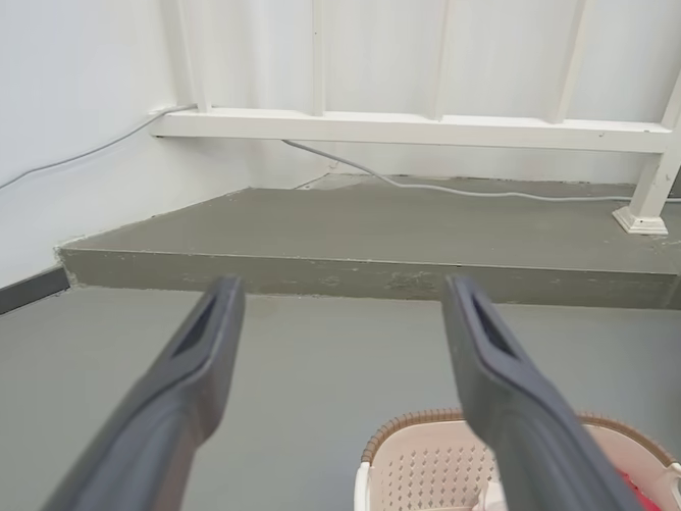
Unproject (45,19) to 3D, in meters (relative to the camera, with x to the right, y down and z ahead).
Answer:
(-0.391, -0.314, 0.641)

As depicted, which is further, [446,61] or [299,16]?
[299,16]

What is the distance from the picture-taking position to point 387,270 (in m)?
0.80

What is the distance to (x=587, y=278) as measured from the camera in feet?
2.62

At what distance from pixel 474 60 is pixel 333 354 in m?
0.65

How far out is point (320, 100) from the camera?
31.26 inches

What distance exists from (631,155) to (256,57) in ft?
2.59

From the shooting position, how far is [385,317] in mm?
796

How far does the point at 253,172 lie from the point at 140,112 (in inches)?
10.54

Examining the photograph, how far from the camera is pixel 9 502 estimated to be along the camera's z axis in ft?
1.72

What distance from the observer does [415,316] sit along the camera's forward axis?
0.80m

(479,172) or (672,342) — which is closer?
(672,342)

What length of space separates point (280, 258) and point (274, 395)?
22.9 cm

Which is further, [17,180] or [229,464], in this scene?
[17,180]

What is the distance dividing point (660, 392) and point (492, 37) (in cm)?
68.2

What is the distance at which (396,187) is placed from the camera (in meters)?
1.03

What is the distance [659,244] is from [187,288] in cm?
81.0

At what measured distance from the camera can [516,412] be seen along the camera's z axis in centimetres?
7.3

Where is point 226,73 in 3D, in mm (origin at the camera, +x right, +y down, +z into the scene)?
(-197, -315, 858)

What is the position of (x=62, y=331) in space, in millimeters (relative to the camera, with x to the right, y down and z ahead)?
(-431, 118, 751)

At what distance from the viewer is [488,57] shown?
980 mm

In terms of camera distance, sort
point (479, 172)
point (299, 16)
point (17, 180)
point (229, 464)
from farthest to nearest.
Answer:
point (479, 172) → point (299, 16) → point (17, 180) → point (229, 464)

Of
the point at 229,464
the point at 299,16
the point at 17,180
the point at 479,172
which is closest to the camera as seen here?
the point at 229,464
